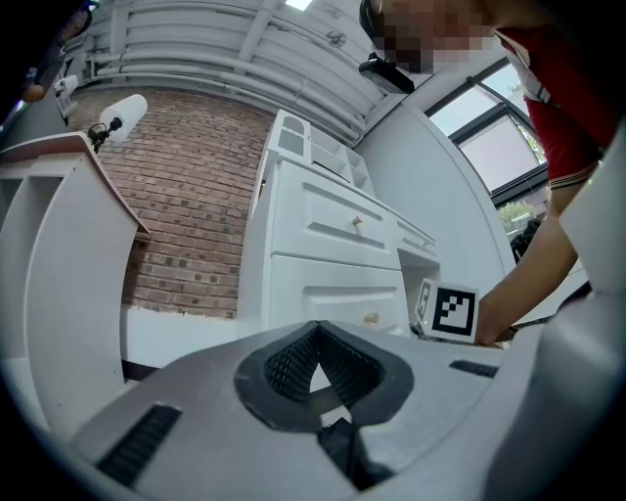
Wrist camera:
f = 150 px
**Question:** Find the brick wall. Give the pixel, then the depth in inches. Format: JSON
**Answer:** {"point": [186, 196], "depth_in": 27.9}

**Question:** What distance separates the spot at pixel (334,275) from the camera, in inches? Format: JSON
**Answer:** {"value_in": 10.5}

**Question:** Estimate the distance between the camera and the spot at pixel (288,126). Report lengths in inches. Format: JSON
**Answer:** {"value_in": 37.3}

